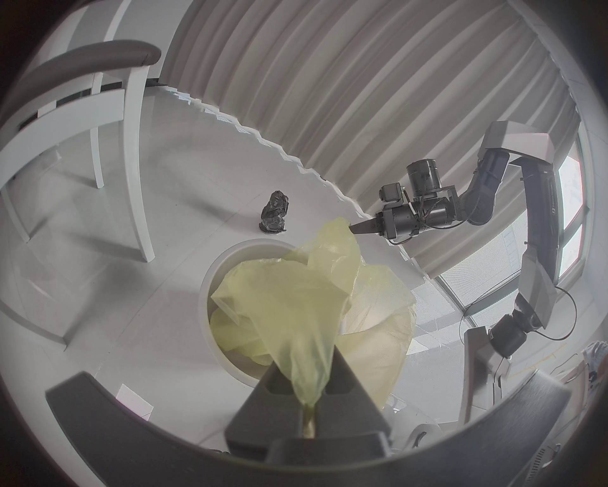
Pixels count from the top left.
The camera sees point (289, 146) at a depth of 112 cm.
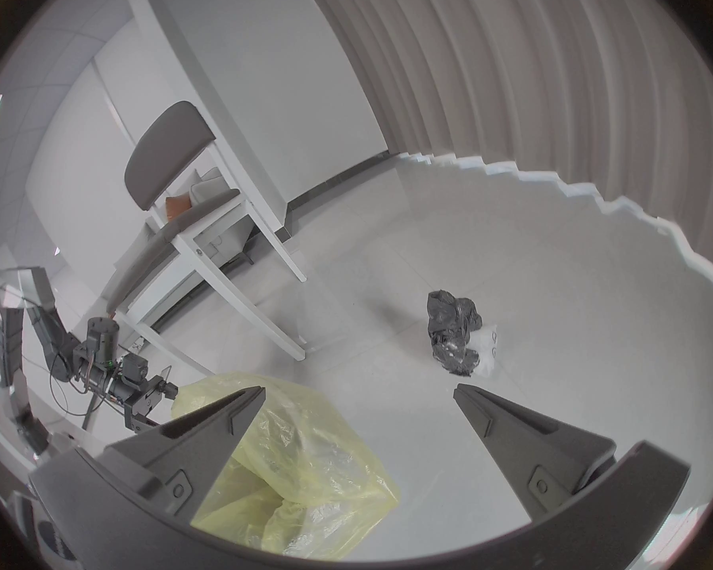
The camera sees point (383, 120) at a depth of 157 cm.
